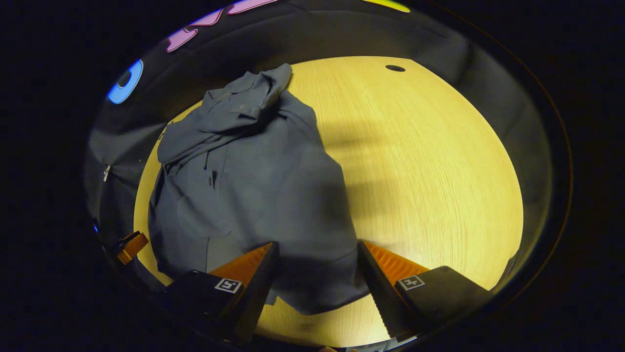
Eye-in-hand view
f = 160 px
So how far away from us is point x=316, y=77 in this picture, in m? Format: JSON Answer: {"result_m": 0.288}
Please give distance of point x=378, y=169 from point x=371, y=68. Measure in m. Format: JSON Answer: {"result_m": 0.323}
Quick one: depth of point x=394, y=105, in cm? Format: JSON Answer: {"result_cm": 20.3}
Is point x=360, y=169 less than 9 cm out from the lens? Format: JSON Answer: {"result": false}
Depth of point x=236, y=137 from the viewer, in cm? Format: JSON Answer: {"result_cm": 23.5}
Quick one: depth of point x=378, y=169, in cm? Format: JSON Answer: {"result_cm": 16.6}
